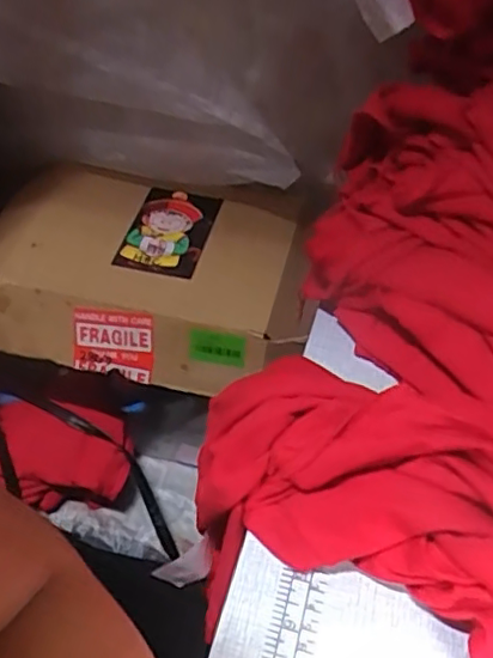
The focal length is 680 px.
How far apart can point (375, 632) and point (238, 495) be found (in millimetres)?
96

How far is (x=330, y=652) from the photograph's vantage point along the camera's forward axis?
0.33 m

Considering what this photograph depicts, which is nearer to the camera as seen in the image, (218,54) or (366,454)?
(366,454)

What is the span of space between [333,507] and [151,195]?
44.3cm

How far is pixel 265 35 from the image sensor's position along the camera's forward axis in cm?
61.5

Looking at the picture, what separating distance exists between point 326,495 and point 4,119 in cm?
53.3

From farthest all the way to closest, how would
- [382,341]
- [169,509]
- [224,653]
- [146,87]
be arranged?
1. [169,509]
2. [146,87]
3. [382,341]
4. [224,653]

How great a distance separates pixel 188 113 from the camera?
2.049 ft

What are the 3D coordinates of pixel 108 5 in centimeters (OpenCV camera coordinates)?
(-12.5, -29.2, 59.9)

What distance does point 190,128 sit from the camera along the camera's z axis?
2.083ft

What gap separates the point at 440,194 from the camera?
0.40 meters

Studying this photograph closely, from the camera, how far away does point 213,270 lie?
63.5cm

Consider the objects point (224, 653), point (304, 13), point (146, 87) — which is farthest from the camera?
point (146, 87)

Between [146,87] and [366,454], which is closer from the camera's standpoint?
[366,454]

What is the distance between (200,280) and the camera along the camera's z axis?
62.7 centimetres

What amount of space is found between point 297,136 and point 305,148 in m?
0.01

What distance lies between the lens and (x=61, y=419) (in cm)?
72.5

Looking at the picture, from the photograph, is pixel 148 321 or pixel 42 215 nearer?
pixel 148 321

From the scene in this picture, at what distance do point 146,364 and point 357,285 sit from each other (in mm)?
252

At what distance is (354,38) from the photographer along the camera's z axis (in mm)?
526

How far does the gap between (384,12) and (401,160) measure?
90mm

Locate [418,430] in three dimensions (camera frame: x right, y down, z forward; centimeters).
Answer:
(8.4, 5.0, 33.8)

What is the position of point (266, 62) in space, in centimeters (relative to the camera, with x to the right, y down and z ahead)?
(1.9, -25.5, 64.4)
